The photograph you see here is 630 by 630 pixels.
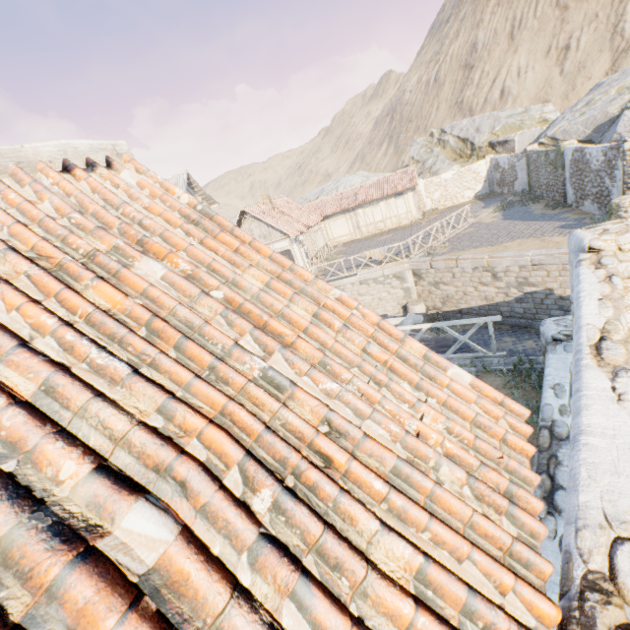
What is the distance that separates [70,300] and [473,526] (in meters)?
2.39

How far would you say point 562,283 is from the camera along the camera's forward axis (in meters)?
12.4

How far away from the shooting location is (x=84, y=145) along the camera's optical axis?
274 cm

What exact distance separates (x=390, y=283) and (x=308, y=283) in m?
16.4

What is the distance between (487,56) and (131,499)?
235 feet

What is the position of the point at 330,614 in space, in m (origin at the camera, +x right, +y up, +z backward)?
(0.05, -1.06, -1.11)

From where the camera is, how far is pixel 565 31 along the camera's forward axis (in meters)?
42.1

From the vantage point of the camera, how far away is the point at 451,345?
48.7ft

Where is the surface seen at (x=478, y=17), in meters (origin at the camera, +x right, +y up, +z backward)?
(29.46, 53.53, -56.62)

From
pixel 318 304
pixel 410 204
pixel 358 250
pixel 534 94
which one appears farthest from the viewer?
pixel 534 94

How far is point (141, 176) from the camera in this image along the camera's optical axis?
9.65 feet

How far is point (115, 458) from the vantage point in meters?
1.27

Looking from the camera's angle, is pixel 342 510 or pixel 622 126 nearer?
pixel 342 510

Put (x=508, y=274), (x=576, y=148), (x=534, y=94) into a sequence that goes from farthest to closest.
(x=534, y=94)
(x=576, y=148)
(x=508, y=274)

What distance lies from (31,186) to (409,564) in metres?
3.24

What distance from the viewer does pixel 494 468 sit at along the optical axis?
2.01 metres

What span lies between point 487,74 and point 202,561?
67.6 m

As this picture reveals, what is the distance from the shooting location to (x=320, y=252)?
25141 mm

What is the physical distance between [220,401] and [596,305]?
13.0ft

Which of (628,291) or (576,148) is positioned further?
(576,148)

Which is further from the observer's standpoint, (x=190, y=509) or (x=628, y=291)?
(x=628, y=291)

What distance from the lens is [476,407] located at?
2309 mm

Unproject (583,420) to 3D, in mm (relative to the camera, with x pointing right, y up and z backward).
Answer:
(1919, -757, -2254)
